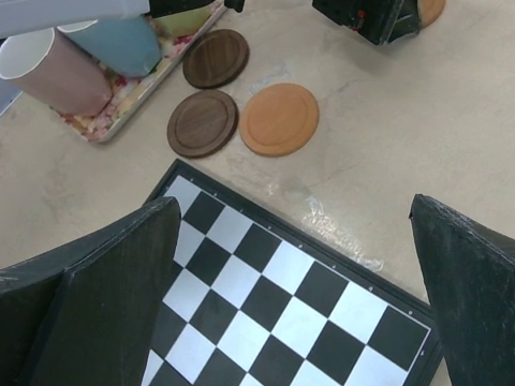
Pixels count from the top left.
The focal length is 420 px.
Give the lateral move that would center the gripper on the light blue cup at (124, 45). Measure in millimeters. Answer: left by 202 millimeters
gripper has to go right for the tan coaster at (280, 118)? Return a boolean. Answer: false
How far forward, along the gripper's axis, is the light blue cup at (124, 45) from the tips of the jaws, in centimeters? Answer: about 33.3 centimeters
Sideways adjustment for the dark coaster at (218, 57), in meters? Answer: left by 0.098 meters
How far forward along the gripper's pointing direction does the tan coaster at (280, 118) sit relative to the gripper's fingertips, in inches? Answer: about 9.6 inches
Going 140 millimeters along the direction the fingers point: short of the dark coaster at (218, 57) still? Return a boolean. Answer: true
